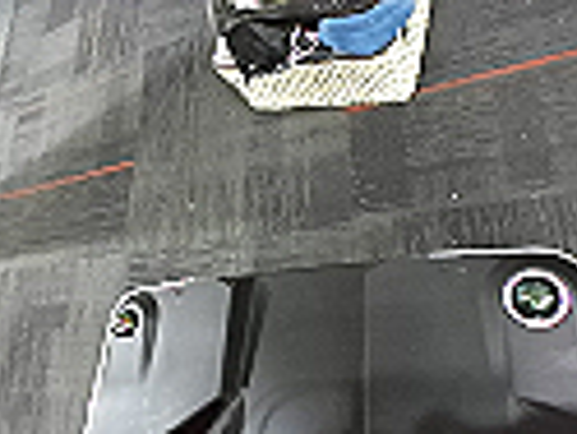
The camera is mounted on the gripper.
deeper of the surface at (117, 154) and the surface at (486, 66): The surface at (117, 154)
the surface at (117, 154) → the surface at (486, 66) length: 970 mm
the surface at (482, 210) distance to camera: 678 mm
